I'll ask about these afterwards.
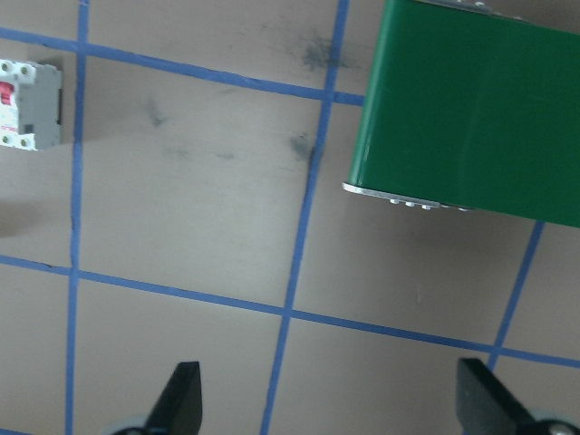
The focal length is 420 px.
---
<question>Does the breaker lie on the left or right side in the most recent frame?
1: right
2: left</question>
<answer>2: left</answer>
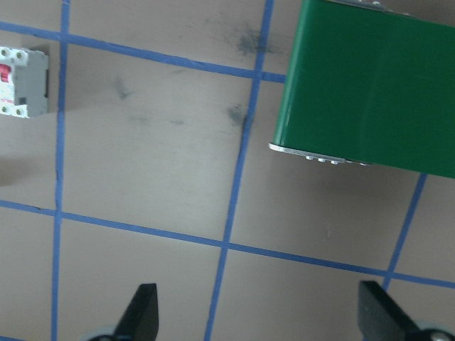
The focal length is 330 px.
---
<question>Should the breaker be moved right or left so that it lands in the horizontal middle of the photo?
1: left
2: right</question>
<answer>2: right</answer>
